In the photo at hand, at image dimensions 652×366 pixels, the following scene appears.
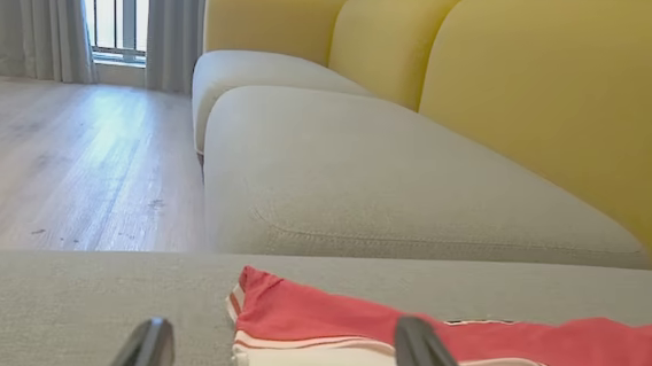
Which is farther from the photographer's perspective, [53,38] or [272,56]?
[53,38]

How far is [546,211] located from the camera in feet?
2.548

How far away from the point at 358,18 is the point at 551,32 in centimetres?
133.5

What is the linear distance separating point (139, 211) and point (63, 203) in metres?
0.209

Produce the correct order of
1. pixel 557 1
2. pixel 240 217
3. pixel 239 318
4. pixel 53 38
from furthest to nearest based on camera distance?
pixel 53 38
pixel 557 1
pixel 240 217
pixel 239 318

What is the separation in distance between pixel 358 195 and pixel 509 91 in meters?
0.691

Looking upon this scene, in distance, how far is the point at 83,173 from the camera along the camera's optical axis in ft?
5.938

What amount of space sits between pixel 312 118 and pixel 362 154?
0.286m

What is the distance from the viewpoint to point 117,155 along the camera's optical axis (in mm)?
2057

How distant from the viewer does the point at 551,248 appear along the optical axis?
706 mm

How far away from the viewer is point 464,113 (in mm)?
1463

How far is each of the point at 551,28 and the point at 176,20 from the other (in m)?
2.782

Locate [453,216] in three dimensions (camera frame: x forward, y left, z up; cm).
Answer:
(71.2, -15.7, -4.3)

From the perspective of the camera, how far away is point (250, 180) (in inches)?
31.29

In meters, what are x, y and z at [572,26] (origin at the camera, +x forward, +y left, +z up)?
(1.116, -0.443, 0.277)

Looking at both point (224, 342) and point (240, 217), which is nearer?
point (224, 342)

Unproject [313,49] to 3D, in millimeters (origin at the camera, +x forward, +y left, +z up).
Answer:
(2825, 64, 618)

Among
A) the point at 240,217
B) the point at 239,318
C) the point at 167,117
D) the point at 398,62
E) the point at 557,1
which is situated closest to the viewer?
the point at 239,318

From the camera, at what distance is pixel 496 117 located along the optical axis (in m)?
1.301

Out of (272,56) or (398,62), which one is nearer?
(398,62)

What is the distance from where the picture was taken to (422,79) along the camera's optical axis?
1.805 m

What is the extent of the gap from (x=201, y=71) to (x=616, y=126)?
1.621 meters

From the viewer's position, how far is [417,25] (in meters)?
1.815
